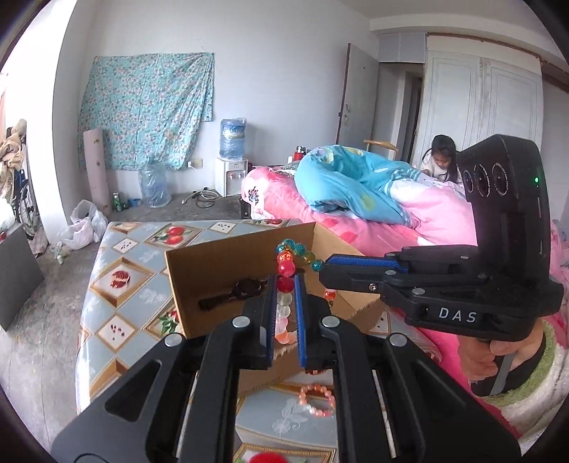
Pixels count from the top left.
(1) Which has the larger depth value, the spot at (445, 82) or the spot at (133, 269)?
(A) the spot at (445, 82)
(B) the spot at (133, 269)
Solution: A
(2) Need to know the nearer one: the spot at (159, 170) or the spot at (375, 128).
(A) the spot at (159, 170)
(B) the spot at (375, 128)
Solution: A
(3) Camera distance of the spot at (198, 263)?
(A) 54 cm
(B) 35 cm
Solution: B
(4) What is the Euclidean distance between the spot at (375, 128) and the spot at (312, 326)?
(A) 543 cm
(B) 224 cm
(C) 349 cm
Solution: C
